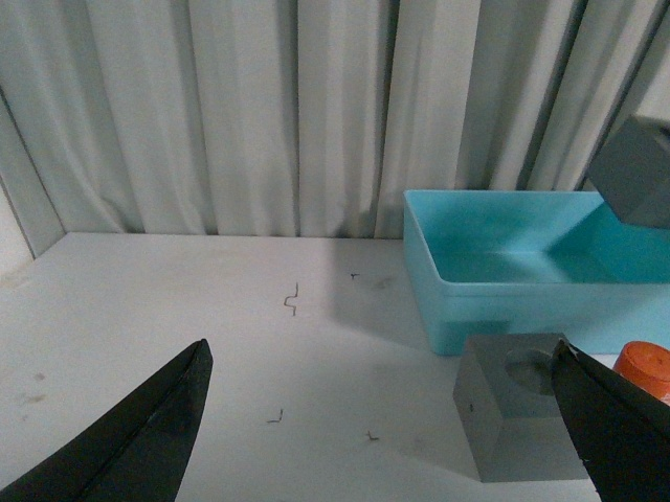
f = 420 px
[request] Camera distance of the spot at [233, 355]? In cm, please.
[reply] 46.3 centimeters
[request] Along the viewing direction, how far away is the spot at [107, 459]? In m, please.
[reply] 0.064 meters
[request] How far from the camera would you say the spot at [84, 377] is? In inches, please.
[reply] 17.0 inches
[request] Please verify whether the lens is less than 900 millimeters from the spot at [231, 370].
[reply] yes
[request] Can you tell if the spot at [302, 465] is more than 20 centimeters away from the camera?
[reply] yes
